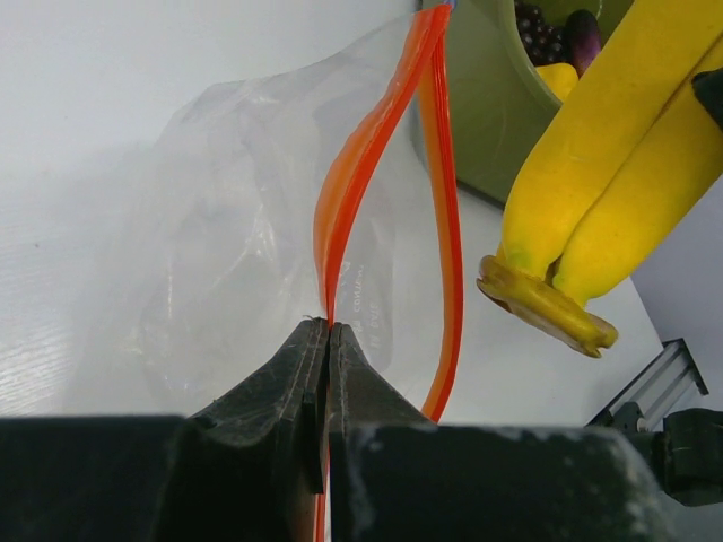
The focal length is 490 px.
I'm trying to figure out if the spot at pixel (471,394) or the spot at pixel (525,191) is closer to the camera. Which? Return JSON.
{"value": "spot at pixel (525,191)"}
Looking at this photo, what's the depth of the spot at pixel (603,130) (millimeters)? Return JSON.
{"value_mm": 214}
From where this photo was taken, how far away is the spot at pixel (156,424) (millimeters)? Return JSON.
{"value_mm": 34}
